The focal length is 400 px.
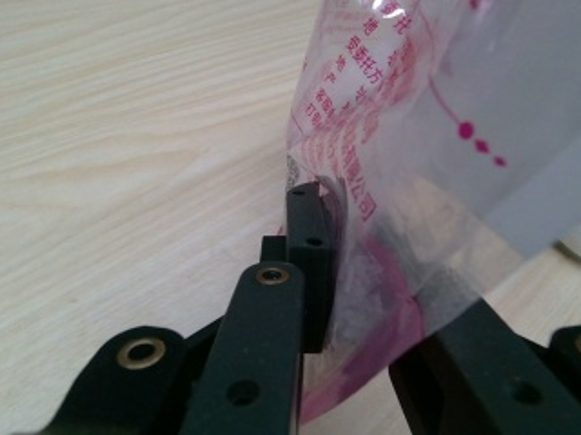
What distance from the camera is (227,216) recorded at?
16.3cm

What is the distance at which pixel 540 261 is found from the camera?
6.77 inches

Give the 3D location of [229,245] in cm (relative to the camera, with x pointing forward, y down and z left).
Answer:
(15.4, 1.1, 2.4)

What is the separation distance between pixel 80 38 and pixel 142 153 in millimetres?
101

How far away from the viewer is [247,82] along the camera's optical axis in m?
0.224

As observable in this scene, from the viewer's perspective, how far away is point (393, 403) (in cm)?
12.6

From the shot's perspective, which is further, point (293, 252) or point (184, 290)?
point (184, 290)

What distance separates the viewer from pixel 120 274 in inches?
5.52

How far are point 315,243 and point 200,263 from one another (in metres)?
0.073

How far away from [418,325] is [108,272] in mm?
114

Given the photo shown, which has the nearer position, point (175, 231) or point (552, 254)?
point (175, 231)

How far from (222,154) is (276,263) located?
0.116m

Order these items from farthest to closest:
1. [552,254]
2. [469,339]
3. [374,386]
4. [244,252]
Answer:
[552,254] > [244,252] > [374,386] > [469,339]

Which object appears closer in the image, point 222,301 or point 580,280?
point 222,301

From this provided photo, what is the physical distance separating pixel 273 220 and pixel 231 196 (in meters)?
0.021

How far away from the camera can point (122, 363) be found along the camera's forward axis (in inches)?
2.27

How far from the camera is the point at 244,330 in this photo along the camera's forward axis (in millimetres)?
61

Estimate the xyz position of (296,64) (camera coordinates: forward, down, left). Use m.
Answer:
(0.243, -0.095, -0.004)

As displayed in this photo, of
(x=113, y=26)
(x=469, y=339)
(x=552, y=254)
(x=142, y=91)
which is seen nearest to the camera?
(x=469, y=339)

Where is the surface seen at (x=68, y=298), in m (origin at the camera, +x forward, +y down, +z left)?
(0.132, 0.027, 0.074)

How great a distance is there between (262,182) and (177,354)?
0.123 meters

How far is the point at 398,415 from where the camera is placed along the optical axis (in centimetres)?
12.4

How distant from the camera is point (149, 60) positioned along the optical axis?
0.222 m
